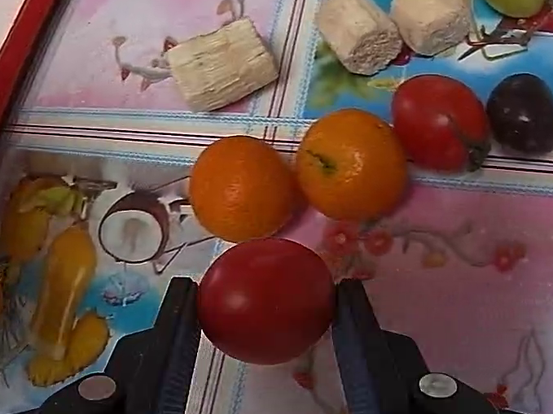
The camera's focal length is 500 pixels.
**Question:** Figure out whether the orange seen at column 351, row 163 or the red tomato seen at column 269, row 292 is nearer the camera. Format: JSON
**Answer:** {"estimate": "red tomato"}

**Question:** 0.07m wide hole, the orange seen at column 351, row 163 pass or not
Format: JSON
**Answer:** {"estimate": true}

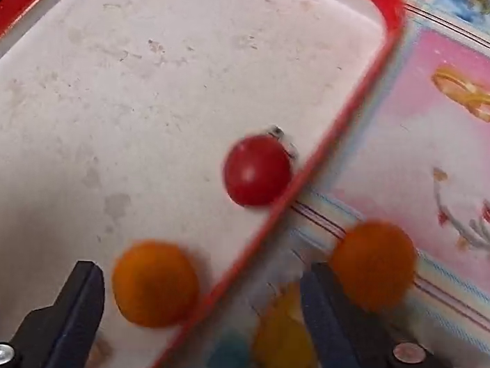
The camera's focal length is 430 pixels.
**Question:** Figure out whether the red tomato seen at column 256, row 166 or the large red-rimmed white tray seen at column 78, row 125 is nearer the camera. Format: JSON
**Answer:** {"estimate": "red tomato"}

